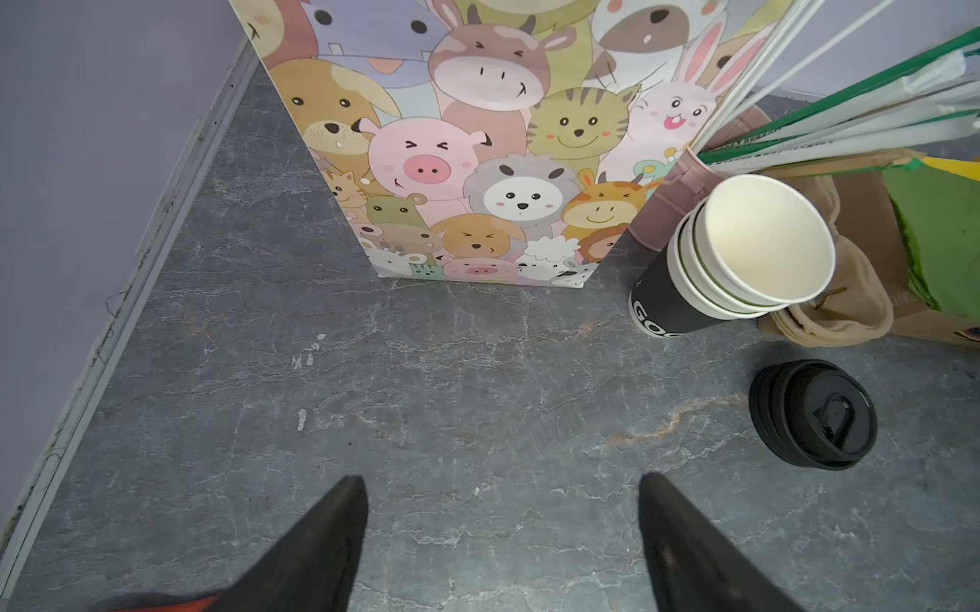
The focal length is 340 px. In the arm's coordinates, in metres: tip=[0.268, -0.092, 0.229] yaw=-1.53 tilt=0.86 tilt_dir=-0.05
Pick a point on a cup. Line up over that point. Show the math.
Cup: pixel (763, 240)
Spot straight below the gripper: (465, 467)
Gap right in the image ≈ 0.209 m
Gap up in the image ≈ 0.144 m
Image right, in the arm's axes = (cos(yaw), sin(yaw)) = (cos(-1.53), sin(-1.53)) = (0.041, -0.999)
Image up, in the arm's axes = (-sin(yaw), cos(yaw)) = (0.999, 0.041)
Move = gap right * image right + gap up * image up = 0.209 * (0.041, -0.999) + 0.144 * (0.999, 0.041) = (0.152, -0.203) m
New position = tip + move = (0.268, -0.092) + (0.152, -0.203) = (0.420, -0.295) m
Length of the move = sqrt(0.152^2 + (-0.203)^2) = 0.254 m
Lined up before the move (within 0.02 m)? 0.254 >= 0.02, so no
